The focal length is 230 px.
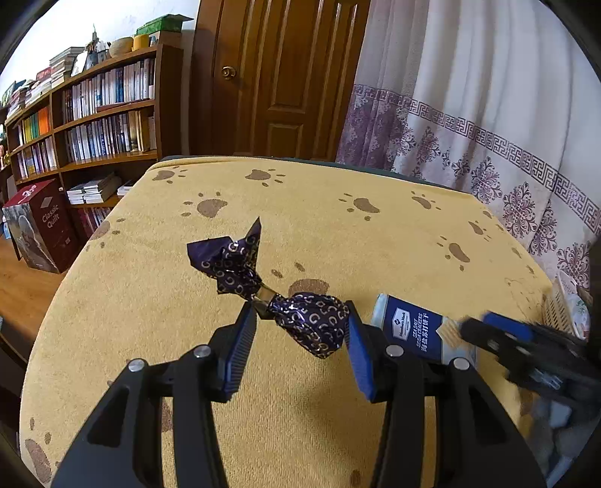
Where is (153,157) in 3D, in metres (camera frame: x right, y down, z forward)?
(-0.661, -0.412, 0.843)

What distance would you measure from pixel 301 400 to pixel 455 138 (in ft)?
2.279

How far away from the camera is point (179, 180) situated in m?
0.325

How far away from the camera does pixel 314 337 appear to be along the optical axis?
0.329 feet

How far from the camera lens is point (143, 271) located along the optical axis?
0.619 ft

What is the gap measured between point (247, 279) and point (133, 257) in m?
0.169

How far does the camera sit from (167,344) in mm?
144

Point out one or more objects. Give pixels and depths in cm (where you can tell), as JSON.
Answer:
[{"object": "closed brown wooden door", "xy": [278, 79], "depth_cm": 89.8}, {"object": "tall bookshelf", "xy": [94, 113]}]

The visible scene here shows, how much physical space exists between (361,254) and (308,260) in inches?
2.49

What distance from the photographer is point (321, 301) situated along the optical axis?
4.31 inches

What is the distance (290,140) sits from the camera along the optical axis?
1.116 meters

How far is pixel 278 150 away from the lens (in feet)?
3.756

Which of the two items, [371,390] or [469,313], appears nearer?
[371,390]

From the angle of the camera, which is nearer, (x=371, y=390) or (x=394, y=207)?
(x=371, y=390)

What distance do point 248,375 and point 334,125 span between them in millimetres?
1202

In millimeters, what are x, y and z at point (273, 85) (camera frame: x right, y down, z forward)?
(-122, -791, 916)

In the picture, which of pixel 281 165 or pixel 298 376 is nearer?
pixel 298 376

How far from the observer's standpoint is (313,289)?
20.8 cm
